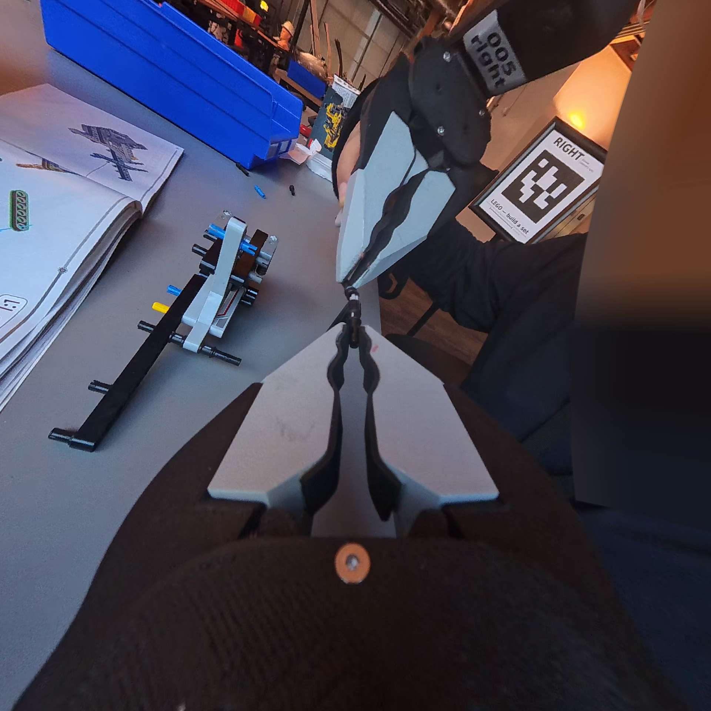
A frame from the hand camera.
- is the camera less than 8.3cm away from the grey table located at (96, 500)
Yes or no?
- no
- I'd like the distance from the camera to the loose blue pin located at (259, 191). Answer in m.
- About 0.411m from the camera.
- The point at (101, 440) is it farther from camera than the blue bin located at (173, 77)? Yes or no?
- no
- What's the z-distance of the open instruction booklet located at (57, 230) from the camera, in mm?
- Roughly 173mm from the viewpoint.
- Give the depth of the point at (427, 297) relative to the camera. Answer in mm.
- Roughly 2764mm from the viewpoint.
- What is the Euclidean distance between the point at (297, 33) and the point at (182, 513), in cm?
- About 485.5cm apart.
